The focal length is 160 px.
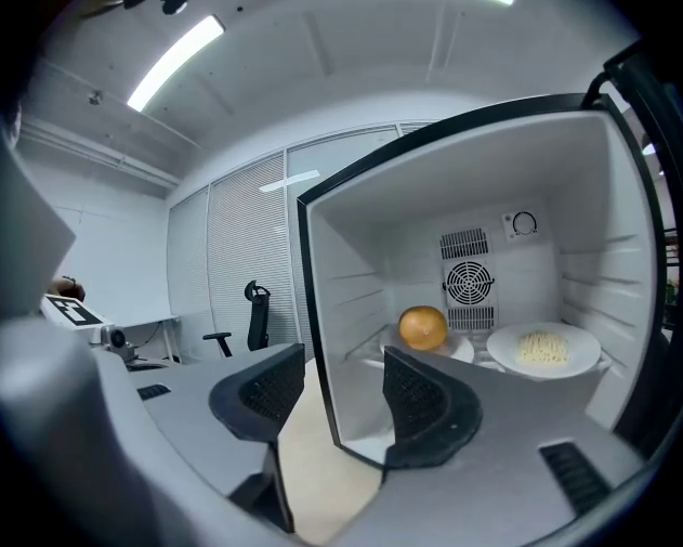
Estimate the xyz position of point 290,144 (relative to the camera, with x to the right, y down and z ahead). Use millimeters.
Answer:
(-506, -1267, 1319)

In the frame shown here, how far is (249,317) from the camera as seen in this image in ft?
4.576

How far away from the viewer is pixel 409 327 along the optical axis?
7.99 inches

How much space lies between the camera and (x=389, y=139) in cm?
116.4

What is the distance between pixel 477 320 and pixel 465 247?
137mm

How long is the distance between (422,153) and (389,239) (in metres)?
0.238

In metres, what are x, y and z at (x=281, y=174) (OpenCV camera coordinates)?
(-0.563, -0.924, 1.347)

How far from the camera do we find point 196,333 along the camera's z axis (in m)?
1.583

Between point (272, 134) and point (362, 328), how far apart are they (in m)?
2.109

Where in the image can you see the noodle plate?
(544, 349)

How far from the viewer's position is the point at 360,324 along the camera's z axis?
0.279 m

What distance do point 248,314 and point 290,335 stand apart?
18.41 inches

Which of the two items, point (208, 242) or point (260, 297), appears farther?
point (208, 242)

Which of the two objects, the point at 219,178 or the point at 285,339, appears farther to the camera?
the point at 219,178

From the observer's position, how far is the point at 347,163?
1.238 metres

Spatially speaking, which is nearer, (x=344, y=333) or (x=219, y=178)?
(x=344, y=333)

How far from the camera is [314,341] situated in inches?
9.12

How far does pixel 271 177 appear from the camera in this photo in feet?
4.495
